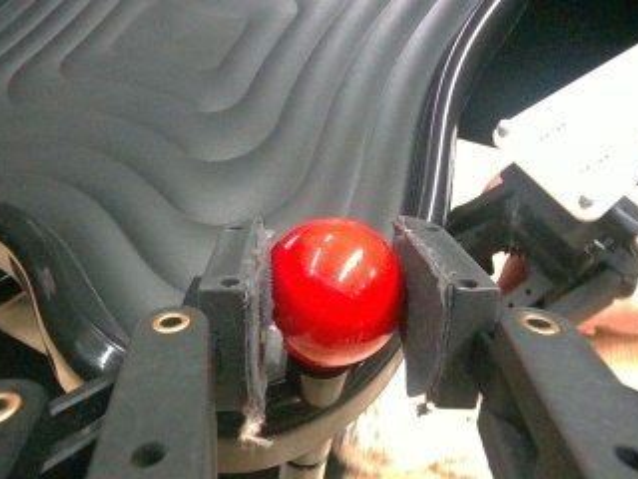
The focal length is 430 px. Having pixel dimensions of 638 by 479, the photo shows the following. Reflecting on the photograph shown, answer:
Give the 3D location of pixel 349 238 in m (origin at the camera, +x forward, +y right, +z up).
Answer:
(0.098, 0.007, 0.000)

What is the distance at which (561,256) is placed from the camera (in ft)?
0.65

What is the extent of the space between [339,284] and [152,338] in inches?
1.57

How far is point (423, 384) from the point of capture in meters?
0.09

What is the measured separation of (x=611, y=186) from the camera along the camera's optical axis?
0.503 feet

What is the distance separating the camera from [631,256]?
0.18 metres

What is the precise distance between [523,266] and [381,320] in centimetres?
16.8

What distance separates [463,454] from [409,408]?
0.105 ft

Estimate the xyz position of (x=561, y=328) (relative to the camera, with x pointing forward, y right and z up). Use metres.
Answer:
(0.073, 0.039, -0.014)

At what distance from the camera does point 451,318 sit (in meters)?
0.08

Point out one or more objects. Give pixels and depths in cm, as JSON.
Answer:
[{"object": "red ball", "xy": [335, 294], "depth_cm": 9.1}]

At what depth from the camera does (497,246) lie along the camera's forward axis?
22.8 cm

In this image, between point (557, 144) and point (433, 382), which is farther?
point (557, 144)

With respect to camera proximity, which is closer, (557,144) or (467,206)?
(557,144)

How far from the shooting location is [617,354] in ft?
0.93

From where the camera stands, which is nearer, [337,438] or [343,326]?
[343,326]

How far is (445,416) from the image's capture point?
23.0cm
